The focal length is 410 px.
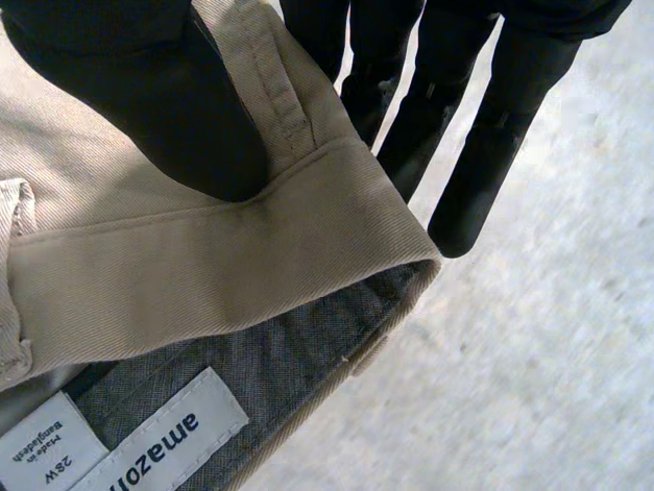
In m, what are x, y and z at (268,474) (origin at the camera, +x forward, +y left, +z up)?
(0.644, 0.092, -0.362)

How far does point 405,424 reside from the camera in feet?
2.034

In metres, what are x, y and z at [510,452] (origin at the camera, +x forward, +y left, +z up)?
(0.617, -0.276, -0.313)

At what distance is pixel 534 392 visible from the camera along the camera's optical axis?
0.628 meters

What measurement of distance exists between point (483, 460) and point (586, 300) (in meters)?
0.292

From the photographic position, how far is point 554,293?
640 millimetres

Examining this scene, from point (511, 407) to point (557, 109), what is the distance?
479mm

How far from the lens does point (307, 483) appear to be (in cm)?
63.2

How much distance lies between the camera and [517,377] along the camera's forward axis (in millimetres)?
633

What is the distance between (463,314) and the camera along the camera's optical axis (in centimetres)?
64.2

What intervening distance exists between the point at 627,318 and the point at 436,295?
0.295m

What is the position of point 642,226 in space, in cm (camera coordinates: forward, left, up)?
(64.4, -49.6, 3.0)

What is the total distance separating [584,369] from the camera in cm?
62.7

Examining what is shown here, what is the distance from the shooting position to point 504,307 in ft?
2.102

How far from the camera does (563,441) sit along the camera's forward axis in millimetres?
614

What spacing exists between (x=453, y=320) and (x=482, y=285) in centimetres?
7.2

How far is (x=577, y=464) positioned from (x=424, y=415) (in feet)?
0.780

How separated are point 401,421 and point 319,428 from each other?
0.414ft
